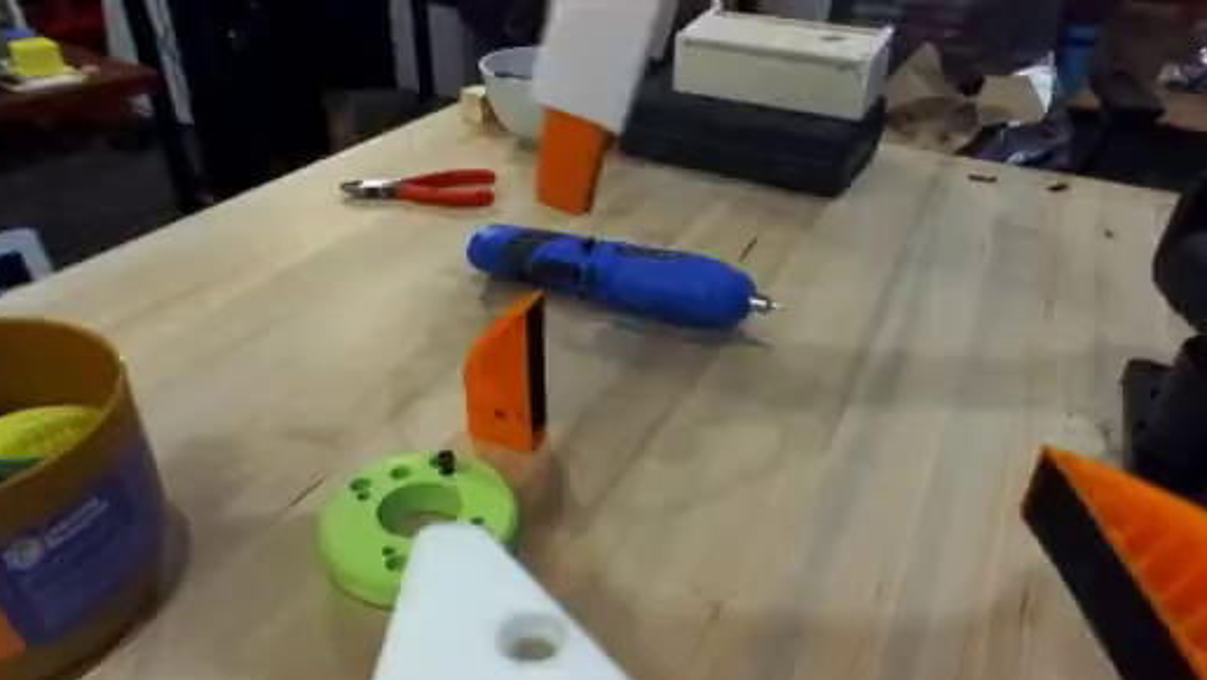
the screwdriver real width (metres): 0.05
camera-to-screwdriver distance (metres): 0.57
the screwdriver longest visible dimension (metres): 0.22
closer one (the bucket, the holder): bucket
